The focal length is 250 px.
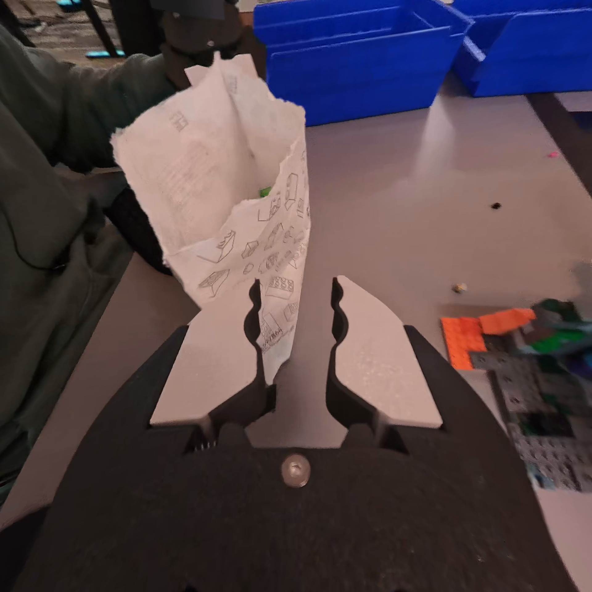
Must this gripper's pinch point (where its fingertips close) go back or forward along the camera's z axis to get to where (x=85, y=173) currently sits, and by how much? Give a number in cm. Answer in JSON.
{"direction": "forward", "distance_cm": 23.3}

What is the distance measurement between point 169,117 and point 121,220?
22.7 cm

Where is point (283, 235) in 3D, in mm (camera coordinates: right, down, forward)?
(-7, -36, 148)

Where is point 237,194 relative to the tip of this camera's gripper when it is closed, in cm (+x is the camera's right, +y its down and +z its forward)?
(-4.2, -6.4, 3.4)

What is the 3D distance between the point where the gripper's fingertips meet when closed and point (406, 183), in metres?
0.29

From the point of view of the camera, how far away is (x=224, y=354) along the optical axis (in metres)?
0.08

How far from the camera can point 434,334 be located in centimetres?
23.6

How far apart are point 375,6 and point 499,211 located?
0.45m

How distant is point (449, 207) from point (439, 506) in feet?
1.15

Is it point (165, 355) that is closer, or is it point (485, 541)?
point (485, 541)

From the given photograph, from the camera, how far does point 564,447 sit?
0.18m

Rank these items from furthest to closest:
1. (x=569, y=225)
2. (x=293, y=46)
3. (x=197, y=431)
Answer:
(x=293, y=46) > (x=569, y=225) > (x=197, y=431)

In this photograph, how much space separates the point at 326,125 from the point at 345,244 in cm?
25.8

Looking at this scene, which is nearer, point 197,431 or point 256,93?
point 197,431

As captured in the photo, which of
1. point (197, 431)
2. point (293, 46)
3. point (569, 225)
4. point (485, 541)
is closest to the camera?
point (485, 541)

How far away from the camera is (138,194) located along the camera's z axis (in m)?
0.12

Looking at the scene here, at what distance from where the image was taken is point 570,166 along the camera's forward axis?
0.34 m

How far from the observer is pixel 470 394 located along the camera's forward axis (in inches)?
2.68

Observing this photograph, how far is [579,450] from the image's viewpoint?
183mm

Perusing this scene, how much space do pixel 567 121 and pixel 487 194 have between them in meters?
0.24

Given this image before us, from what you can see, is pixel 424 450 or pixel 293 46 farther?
pixel 293 46

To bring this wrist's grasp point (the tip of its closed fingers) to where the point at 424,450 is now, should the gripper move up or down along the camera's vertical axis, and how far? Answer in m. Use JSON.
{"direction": "down", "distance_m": 0.044}

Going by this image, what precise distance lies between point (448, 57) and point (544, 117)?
0.19 m

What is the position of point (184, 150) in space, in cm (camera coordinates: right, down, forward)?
(-6.4, -8.3, 14.2)

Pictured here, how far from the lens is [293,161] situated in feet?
0.43

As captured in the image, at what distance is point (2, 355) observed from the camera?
0.18 m

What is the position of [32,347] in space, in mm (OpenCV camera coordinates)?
(-210, 41, 198)
